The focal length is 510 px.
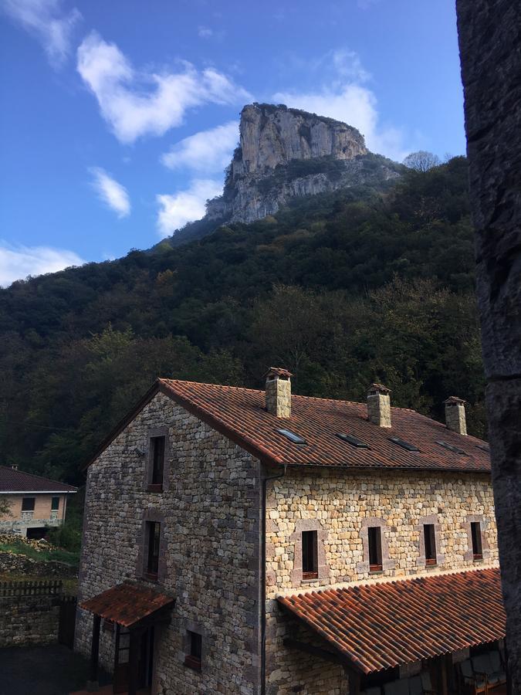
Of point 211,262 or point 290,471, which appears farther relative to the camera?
point 211,262

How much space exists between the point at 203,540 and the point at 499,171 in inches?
488

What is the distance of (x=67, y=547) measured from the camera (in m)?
30.4

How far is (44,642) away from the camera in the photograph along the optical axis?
1870cm

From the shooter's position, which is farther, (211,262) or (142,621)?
(211,262)

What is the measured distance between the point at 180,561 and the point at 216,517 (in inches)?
76.7

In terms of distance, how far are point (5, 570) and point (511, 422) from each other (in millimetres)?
25740

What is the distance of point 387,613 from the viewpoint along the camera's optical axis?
11547 mm

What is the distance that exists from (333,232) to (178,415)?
37896mm

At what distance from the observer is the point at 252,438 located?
1197cm

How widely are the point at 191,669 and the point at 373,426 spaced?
29.2 ft

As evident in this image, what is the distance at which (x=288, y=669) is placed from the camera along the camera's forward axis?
424 inches

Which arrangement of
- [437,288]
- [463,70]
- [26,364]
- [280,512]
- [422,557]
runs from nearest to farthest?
1. [463,70]
2. [280,512]
3. [422,557]
4. [437,288]
5. [26,364]

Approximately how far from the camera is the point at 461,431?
67.9 feet

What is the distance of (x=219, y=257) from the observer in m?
58.4

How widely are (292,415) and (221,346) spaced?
26153 mm

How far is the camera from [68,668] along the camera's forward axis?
53.3 feet

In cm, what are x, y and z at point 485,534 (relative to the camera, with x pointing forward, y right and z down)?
(1578, 702, 583)

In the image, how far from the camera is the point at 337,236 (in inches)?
1877

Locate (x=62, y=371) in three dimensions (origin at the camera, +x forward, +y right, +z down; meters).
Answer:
(46.19, -18.08, 2.22)

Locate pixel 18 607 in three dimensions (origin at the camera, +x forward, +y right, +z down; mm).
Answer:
(18469, -8804, 9465)

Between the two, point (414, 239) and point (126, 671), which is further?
point (414, 239)

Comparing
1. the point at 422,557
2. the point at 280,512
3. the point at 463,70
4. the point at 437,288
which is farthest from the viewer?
the point at 437,288
